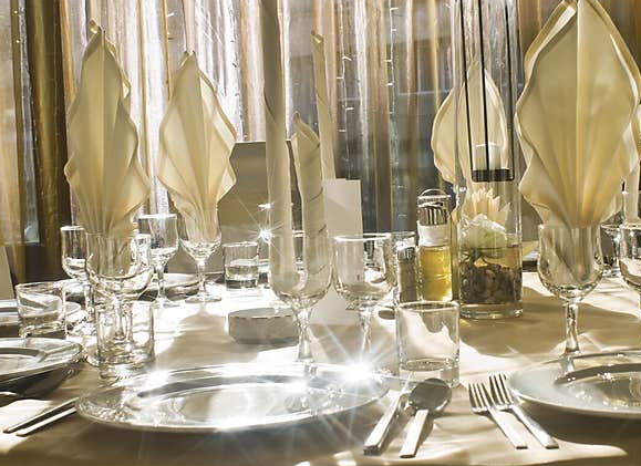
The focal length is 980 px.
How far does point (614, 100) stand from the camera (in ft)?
3.71

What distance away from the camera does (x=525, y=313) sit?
1.49 metres

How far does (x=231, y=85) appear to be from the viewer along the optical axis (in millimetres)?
4265

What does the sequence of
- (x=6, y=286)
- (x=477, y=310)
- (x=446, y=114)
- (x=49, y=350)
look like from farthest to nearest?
(x=6, y=286), (x=446, y=114), (x=477, y=310), (x=49, y=350)

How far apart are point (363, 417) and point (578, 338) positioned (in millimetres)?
486

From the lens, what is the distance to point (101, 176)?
4.67 ft

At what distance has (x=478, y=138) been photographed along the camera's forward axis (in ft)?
5.22

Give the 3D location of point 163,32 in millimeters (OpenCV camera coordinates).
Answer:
(-682, -872, 4327)

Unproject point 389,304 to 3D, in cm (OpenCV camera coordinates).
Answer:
(12, 12, 170)

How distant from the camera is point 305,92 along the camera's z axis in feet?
13.7

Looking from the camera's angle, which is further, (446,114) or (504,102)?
(446,114)

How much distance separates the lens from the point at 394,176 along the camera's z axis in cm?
406

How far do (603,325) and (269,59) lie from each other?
64 cm

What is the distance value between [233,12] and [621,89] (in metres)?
3.31

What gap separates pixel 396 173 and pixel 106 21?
1.47 metres

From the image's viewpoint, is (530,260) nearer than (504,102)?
No

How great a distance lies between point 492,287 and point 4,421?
2.48 feet

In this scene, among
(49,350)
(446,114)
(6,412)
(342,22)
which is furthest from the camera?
(342,22)

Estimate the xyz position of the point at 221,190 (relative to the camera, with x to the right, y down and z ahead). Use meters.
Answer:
(-0.19, -0.08, 1.91)

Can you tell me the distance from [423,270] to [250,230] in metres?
1.28

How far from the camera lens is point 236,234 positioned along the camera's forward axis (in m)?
2.68

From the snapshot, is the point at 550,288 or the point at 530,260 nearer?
the point at 550,288

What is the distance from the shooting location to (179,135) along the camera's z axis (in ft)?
6.30
